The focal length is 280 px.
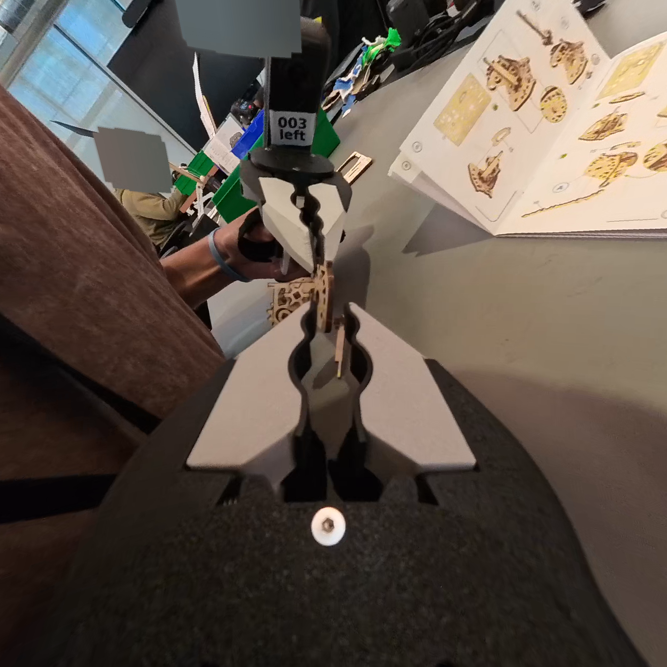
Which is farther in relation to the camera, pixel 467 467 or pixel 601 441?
pixel 601 441

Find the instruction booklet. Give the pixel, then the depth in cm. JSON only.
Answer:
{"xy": [541, 126], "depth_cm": 19.8}

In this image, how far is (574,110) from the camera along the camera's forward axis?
7.98 inches

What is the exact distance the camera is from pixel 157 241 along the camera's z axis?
1.966 meters

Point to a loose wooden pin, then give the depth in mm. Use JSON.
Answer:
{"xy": [339, 348], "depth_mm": 241}

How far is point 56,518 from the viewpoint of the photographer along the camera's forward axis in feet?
0.457

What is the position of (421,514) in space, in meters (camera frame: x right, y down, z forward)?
(0.016, 0.033, 0.051)

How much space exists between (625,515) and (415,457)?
98 millimetres

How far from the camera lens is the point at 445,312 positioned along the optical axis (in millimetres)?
193

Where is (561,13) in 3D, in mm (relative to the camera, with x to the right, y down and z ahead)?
(158, -221, 193)

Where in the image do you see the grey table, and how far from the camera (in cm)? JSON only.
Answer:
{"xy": [505, 324], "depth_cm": 16.2}

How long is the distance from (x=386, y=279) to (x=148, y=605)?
0.242 metres

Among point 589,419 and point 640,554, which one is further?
point 589,419

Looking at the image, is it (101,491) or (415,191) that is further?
(415,191)

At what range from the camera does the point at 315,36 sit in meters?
0.191

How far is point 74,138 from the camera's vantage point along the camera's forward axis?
377.8cm

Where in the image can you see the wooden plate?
(323,299)

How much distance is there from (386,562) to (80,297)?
0.232 meters

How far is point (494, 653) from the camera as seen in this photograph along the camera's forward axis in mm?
37

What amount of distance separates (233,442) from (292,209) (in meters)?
0.168

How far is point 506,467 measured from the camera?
63mm
